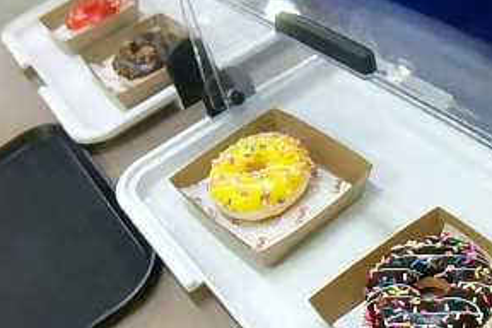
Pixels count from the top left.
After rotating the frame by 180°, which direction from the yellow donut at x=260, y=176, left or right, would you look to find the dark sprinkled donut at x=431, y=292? left
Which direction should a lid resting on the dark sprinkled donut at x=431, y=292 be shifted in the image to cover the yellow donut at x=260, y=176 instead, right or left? left
